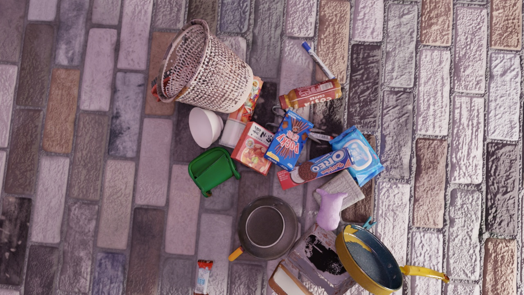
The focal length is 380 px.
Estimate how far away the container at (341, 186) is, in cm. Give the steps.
Opposite edges: (318, 204), (353, 179)
Real size across the view ≈ 12.0 cm
Size in the image = √((353 - 318)² + (204 - 179)²) = 43 px
Distance = focal length · real size / size in the image = 380 · 12.0 / 43 = 106.0 cm
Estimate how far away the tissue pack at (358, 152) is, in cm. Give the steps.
Opposite edges: (341, 133), (373, 177)
Real size across the view ≈ 15.4 cm
Size in the image = √((373 - 341)² + (177 - 133)²) = 54 px
Distance = focal length · real size / size in the image = 380 · 15.4 / 54 = 108.4 cm
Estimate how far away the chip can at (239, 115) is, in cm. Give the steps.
Opposite edges: (261, 79), (223, 145)
Real size across the view ≈ 21.8 cm
Size in the image = √((261 - 223)² + (145 - 79)²) = 76 px
Distance = focal length · real size / size in the image = 380 · 21.8 / 76 = 109.0 cm
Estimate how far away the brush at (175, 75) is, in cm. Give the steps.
Opposite edges: (181, 58), (159, 101)
Real size across the view ≈ 14.1 cm
Size in the image = √((181 - 159)² + (101 - 58)²) = 48 px
Distance = focal length · real size / size in the image = 380 · 14.1 / 48 = 111.6 cm
